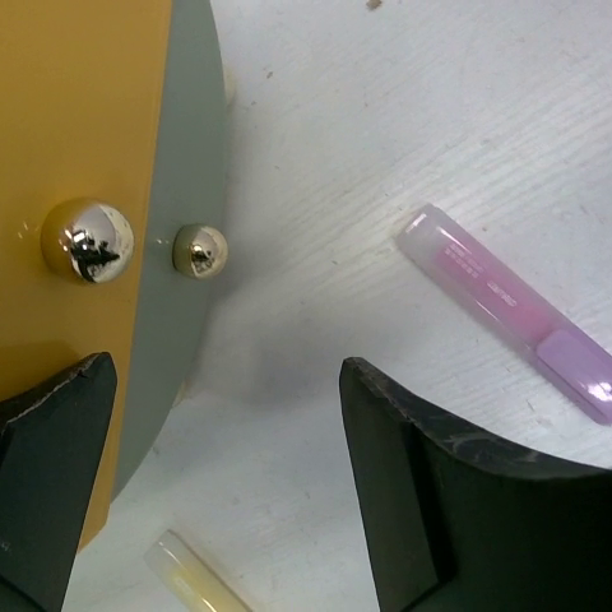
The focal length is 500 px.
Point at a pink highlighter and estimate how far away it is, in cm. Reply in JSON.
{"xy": [520, 313], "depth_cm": 20.7}
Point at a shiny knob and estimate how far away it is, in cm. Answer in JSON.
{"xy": [87, 240], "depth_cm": 12.4}
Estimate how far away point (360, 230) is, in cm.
23.7
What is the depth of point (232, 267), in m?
0.260
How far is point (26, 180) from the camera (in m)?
0.119
